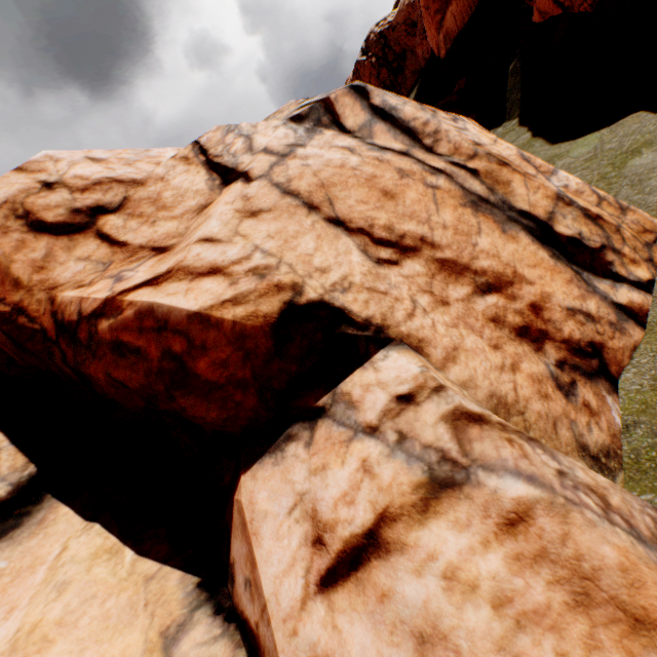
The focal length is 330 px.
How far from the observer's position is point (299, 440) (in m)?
3.57

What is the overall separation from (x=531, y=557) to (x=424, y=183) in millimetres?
5659

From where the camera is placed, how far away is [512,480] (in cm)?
254

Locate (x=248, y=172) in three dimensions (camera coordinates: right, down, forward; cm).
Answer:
(-130, -253, 535)

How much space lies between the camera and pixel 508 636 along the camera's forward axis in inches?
81.4

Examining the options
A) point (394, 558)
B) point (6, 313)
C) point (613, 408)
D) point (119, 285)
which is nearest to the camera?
point (394, 558)

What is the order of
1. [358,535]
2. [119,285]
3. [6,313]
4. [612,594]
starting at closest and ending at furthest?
[612,594] < [358,535] < [119,285] < [6,313]

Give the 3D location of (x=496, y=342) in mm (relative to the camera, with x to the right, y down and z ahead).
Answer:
(2489, 205, 4871)

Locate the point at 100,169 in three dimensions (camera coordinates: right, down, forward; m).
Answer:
(-4.10, -2.84, 5.89)

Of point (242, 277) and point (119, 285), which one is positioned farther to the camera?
point (119, 285)

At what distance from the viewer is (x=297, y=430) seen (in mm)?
3662

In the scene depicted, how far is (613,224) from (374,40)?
53393 millimetres

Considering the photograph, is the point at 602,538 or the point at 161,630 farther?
the point at 161,630

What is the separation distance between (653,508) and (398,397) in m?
2.08

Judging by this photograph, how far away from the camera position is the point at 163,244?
5.14 metres

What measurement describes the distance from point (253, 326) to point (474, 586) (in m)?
2.92

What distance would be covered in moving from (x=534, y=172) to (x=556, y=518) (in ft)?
25.0

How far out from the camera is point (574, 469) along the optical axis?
8.77 ft

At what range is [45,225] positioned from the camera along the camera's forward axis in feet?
16.9

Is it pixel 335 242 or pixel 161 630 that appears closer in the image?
pixel 161 630

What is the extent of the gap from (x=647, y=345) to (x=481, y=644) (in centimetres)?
612

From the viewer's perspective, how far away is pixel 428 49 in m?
37.9

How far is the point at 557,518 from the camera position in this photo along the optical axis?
7.52ft
